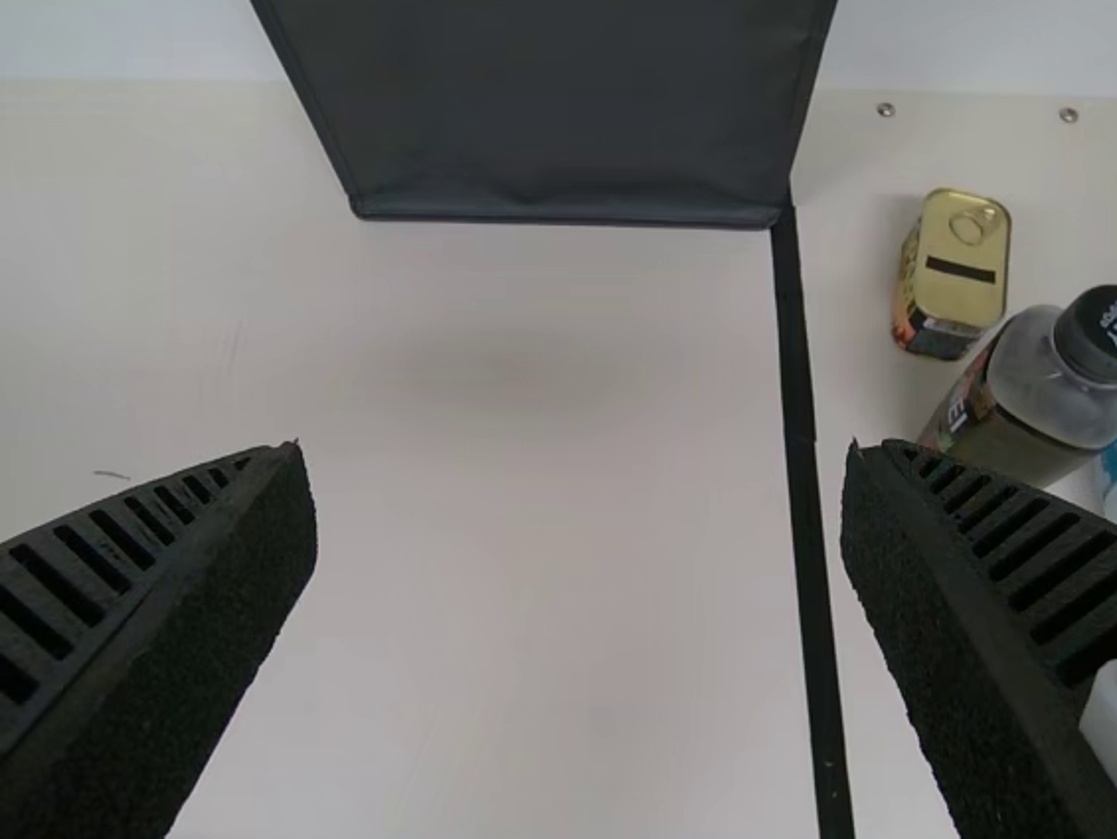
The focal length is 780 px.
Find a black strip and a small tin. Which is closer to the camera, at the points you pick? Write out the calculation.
Black strip: pixel (837, 832), depth ≈ 38.6 cm
Small tin: pixel (955, 256), depth ≈ 47.4 cm
Comparison: 38.6 < 47.4
Closer to the camera: black strip
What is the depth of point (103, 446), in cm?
46.4
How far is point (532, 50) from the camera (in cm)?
41.4
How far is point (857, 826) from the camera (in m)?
0.39
